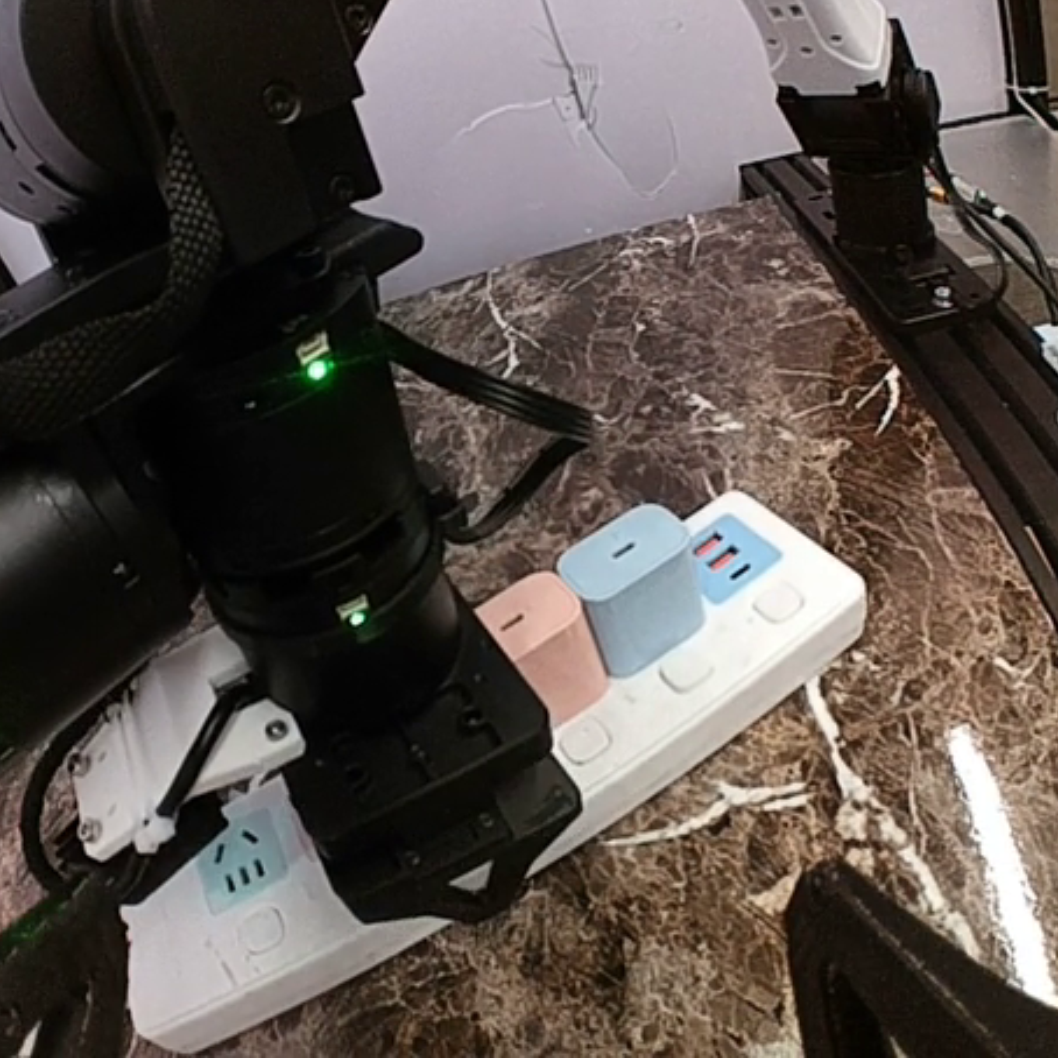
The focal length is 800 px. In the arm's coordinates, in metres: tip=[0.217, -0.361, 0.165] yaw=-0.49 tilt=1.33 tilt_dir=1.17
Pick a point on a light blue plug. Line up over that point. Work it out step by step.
Light blue plug: pixel (632, 574)
Where the gripper would land: below the picture
Offset right in the picture ≈ 0.026 m
Offset up in the picture ≈ 0.140 m
Picture right, in the arm's axes = (cos(yaw), sin(yaw)) = (cos(-0.49), sin(-0.49)) = (0.882, -0.471)
Picture up, in the arm's axes = (-sin(yaw), cos(yaw)) = (0.471, 0.882)
Move = offset right * picture right + offset up * picture up = 0.026 * (0.882, -0.471) + 0.140 * (0.471, 0.882) = (0.089, 0.111) m
Target = tip + move = (0.217, -0.361) + (0.089, 0.111) = (0.306, -0.250) m
Length of the move = sqrt(0.089^2 + 0.111^2) = 0.142 m
Lined up before the move (within 0.02 m)? 0.142 >= 0.02, so no
